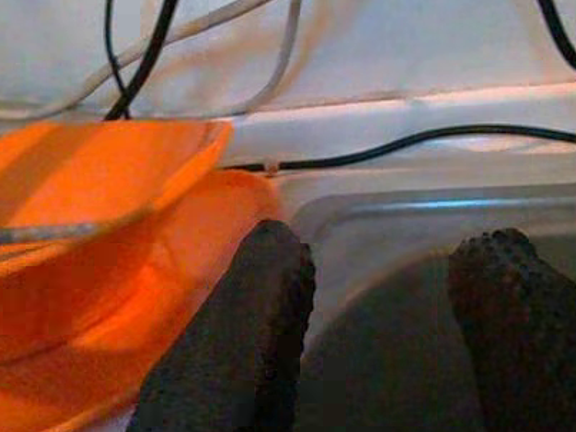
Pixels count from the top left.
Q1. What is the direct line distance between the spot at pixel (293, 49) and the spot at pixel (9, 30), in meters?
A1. 0.213 m

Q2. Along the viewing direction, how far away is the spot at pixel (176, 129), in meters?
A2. 0.296 m

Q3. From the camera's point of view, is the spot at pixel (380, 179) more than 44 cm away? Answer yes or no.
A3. No

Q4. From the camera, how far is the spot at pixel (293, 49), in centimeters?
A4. 36.1 cm

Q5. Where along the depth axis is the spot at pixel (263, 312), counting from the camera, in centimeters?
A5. 7.3 cm

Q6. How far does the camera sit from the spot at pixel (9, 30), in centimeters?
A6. 42.6 cm

